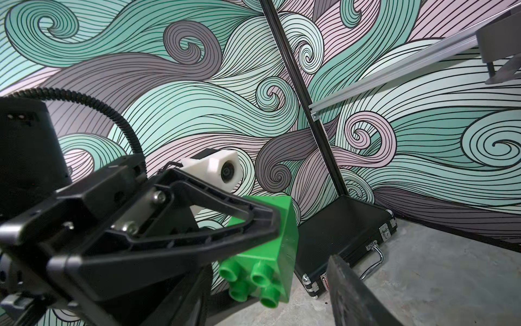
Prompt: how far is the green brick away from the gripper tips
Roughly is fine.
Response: 0.01 m

